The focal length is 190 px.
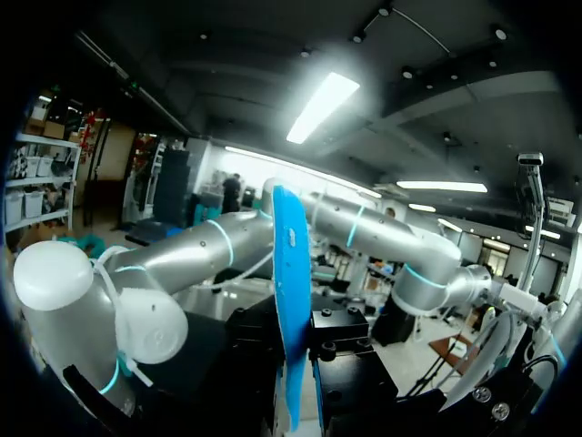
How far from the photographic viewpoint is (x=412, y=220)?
556.0cm

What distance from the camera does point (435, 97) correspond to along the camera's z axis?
4.453ft

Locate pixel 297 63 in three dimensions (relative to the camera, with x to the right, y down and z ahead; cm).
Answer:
(-2.7, -208.3, 181.1)

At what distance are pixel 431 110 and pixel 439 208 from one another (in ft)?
15.780

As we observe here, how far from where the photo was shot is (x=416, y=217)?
18.209ft

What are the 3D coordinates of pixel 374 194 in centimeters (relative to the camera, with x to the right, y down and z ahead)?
(224.7, -94.3, 546.0)

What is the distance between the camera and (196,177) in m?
4.494

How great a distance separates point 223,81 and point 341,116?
2.262m

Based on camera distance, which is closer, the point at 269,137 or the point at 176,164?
the point at 176,164

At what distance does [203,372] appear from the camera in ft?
1.302

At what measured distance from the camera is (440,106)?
1.445 meters

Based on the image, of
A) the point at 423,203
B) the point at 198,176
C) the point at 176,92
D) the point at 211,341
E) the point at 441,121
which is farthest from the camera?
the point at 423,203

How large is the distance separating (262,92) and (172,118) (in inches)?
92.67

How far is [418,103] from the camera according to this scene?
158.8 centimetres

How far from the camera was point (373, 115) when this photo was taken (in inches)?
95.89

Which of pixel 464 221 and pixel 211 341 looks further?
pixel 464 221

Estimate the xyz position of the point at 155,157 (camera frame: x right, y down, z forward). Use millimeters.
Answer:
(-2879, -1363, 2834)

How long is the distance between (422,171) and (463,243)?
289.8cm

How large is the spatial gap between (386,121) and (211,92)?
3.363 metres

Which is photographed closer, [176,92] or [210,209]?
[210,209]

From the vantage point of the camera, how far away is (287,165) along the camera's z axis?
16.865 feet

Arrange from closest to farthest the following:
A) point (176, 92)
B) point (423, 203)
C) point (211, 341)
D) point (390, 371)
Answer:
point (211, 341) → point (390, 371) → point (176, 92) → point (423, 203)

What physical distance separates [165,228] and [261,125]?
3861 mm
